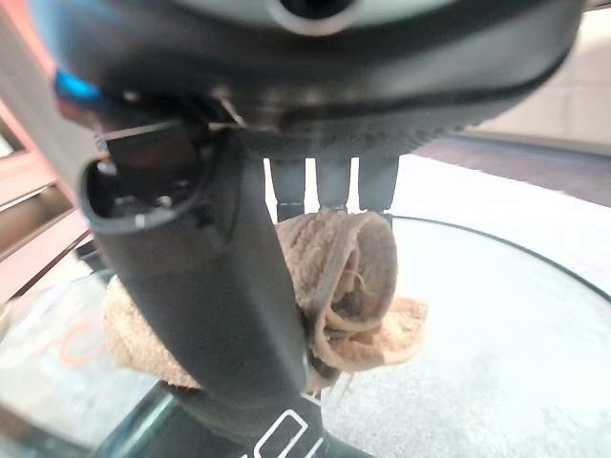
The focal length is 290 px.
The distance from the camera to the spot at pixel (375,202) is 11.9 cm.
Of the spot at pixel (220,316) and the spot at pixel (201,27), the camera is closer to the spot at pixel (201,27).
The distance from the camera to the spot at pixel (228,315) comes out to 7.0 cm.
Along the camera's viewing axis, the spot at pixel (229,337) is 7.4 cm out.
From the lens, the spot at pixel (347,106) is about 5.2 cm away.
